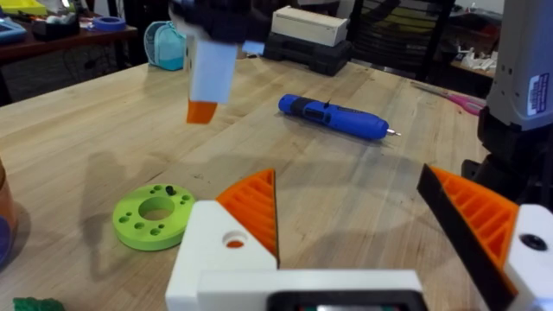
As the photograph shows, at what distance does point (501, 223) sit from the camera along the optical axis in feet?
0.397

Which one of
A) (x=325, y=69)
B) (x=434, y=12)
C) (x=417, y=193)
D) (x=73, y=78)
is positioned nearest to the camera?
(x=417, y=193)

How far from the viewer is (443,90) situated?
2.830 feet

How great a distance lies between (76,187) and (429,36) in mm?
1877

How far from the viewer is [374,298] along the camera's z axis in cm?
8.0

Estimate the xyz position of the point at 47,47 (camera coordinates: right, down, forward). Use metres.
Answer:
(-0.848, -0.416, 1.179)

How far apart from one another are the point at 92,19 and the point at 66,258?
145.4 cm

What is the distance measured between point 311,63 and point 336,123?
33.5 centimetres

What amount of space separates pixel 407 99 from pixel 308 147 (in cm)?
38.7

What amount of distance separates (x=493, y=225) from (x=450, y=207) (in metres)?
0.019

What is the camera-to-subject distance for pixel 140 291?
0.285 meters

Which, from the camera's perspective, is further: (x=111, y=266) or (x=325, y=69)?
(x=325, y=69)

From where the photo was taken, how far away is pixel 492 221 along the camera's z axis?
0.120 m

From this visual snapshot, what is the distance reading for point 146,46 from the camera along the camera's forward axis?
70.8cm

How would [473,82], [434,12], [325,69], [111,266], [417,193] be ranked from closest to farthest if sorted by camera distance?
[111,266] < [417,193] < [325,69] < [434,12] < [473,82]

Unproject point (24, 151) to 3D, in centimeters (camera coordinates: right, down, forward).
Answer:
(-33.5, -1.0, 42.2)

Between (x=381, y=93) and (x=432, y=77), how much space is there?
1402mm

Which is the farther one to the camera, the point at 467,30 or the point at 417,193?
the point at 467,30

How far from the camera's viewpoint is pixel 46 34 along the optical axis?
1158 millimetres

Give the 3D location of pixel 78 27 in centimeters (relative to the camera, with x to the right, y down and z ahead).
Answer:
(-80.0, -53.7, 128.4)

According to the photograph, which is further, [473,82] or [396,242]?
[473,82]

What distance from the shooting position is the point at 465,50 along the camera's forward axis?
191.6 centimetres

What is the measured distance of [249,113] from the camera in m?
0.598
